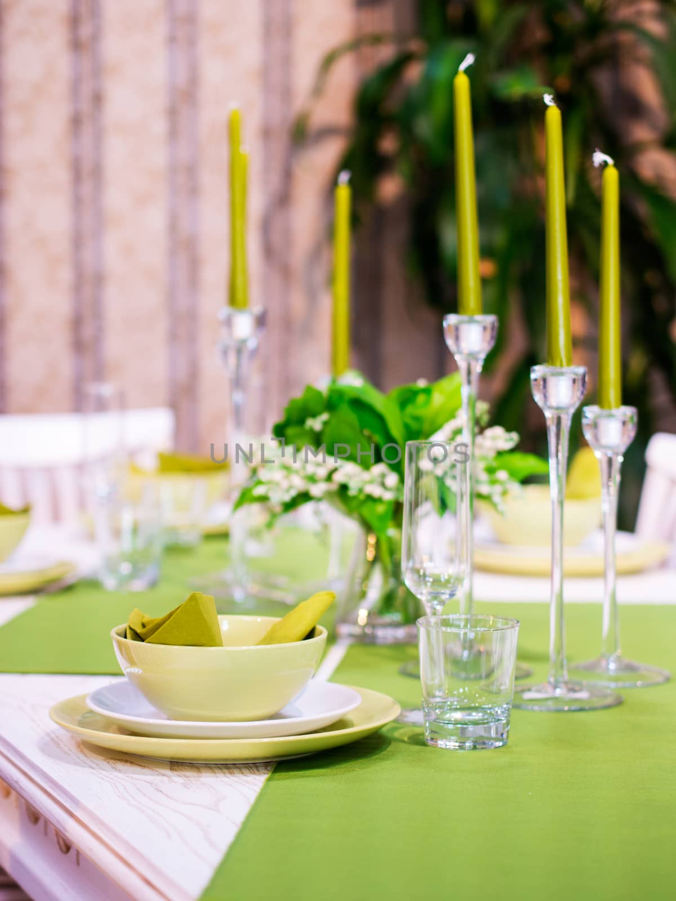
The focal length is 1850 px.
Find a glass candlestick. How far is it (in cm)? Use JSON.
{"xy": [471, 367], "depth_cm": 158.8}
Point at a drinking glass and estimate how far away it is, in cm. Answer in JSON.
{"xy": [432, 530], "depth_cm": 154.2}
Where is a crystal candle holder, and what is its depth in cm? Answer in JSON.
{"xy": [560, 416], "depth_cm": 152.1}
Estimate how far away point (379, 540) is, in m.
1.81
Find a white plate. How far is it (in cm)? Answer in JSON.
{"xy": [281, 725], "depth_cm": 132.2}
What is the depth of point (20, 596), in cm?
207.1
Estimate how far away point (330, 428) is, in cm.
179.1
